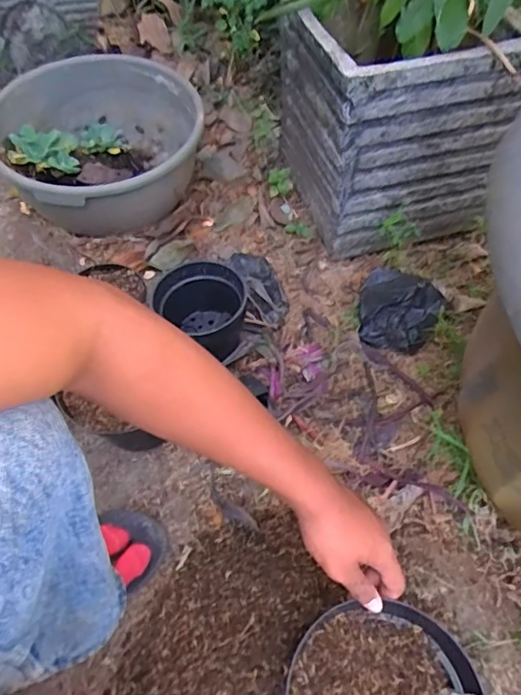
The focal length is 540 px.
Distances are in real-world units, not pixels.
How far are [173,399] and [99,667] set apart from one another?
0.466m

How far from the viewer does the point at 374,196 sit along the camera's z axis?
89.9 cm

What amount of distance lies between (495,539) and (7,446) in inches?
26.80

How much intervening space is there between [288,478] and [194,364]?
0.132m

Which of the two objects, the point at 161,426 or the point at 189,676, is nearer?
the point at 161,426

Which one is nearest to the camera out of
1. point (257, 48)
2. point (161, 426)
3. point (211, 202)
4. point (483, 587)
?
point (161, 426)

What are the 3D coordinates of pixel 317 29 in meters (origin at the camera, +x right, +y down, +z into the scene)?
(0.083, -0.460, 0.799)

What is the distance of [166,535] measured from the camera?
28.19 inches

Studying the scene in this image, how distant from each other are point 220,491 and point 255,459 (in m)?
0.359

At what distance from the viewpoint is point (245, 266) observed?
0.950 metres

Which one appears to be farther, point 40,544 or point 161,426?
point 161,426

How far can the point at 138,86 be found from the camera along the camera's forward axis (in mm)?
1150

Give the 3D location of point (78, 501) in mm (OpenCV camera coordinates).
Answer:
(-140, 118, 409)

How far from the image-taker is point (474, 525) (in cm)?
74.3

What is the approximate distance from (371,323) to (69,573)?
593 millimetres

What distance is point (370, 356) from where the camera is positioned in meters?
0.896

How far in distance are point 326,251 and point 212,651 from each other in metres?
0.685

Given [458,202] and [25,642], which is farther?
[458,202]

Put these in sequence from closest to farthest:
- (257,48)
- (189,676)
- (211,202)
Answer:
1. (189,676)
2. (211,202)
3. (257,48)

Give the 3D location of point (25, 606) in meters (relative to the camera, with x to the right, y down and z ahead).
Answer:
(-0.165, 0.181, 0.369)

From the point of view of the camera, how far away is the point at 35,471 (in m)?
0.311

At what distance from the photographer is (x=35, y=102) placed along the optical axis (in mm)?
1122

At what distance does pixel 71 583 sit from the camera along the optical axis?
0.486 metres
